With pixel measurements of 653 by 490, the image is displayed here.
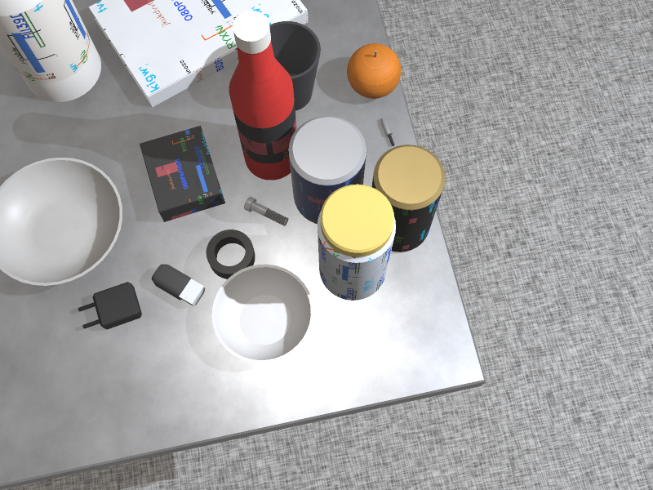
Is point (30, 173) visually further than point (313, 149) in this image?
Yes

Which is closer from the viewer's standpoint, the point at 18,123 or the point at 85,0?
the point at 18,123

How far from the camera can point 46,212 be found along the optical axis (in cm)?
80.3

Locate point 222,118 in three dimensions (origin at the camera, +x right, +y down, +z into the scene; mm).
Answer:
(-117, -142, 846)

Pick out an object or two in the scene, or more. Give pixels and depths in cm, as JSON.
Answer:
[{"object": "plug", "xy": [178, 284], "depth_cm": 75.8}, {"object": "bowl", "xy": [263, 314], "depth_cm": 76.3}]

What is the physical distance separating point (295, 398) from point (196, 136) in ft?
0.975

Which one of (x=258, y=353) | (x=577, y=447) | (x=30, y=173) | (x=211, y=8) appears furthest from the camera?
(x=577, y=447)

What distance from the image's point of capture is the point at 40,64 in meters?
0.784

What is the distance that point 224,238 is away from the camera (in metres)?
0.778

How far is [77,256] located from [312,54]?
0.328m

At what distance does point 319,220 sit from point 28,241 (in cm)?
33.3

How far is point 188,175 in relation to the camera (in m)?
0.790

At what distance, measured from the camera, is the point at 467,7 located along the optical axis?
5.381 feet

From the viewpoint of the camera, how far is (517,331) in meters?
1.389

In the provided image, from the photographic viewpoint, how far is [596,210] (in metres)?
1.472

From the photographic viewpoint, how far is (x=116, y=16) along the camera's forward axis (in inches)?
34.18

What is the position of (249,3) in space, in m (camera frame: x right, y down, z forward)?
(-0.090, -0.281, 0.874)

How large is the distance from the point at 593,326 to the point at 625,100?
0.498m
